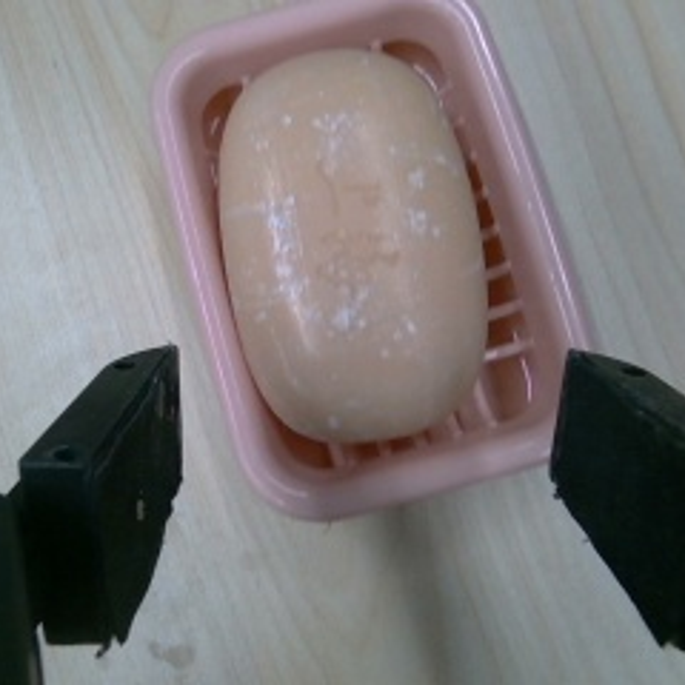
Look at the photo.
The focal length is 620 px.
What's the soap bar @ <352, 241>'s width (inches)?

roughly 2 inches

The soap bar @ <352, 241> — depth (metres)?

roughly 0.13 metres

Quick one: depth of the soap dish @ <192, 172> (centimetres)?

roughly 15 centimetres

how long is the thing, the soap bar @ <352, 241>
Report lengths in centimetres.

roughly 9 centimetres

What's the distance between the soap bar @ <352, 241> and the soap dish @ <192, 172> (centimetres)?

roughly 4 centimetres

